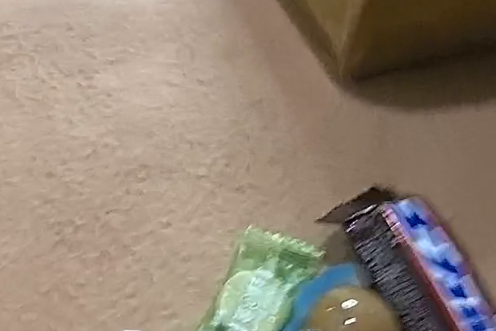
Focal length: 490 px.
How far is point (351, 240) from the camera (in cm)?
13.3
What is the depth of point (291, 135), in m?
0.164
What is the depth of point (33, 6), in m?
0.192
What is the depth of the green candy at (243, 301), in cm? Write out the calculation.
Physical span ≈ 2.0 cm
Edge pixels: (220, 290), (285, 323)
Span in the image = sqrt((285 - 220)^2 + (323 - 290)^2) = 73 px
Distance from the camera = focal length * physical span / span in the image = 490 * 2.0 / 73 = 13.4 cm
